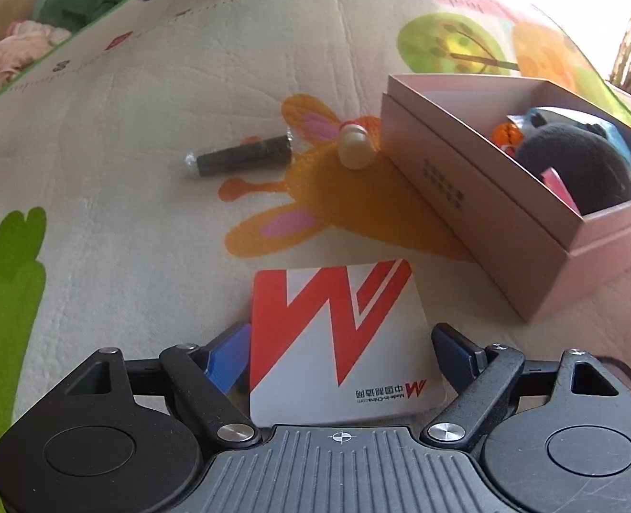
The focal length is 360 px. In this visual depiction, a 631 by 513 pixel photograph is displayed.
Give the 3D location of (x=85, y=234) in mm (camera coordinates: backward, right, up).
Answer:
(-231, -176, 15)

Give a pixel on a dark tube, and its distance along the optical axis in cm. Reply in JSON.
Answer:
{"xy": [244, 155], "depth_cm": 26.8}

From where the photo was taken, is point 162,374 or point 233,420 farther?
point 162,374

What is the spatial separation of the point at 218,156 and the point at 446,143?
0.556ft

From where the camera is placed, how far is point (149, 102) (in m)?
0.281

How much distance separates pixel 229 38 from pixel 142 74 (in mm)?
94

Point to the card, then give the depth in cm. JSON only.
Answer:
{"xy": [340, 337], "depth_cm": 13.6}

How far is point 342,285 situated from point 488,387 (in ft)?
0.282

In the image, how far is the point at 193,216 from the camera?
24.0 centimetres

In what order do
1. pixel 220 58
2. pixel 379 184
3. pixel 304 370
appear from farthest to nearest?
pixel 220 58
pixel 379 184
pixel 304 370

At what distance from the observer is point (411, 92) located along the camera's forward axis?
0.224m

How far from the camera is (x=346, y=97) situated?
320mm

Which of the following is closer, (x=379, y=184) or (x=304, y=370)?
(x=304, y=370)

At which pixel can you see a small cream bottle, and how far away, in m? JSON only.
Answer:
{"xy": [354, 147], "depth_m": 0.264}

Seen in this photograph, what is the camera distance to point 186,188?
263 mm

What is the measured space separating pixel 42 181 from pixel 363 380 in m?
0.320

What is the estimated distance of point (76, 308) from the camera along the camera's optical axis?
18.3 centimetres

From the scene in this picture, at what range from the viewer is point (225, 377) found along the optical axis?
0.370ft

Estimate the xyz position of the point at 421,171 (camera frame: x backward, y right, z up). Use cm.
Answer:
(-23.5, 7.3, 5.9)

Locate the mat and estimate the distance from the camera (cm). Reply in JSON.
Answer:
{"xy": [149, 141], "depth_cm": 27.8}

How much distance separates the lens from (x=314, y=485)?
1.94 inches
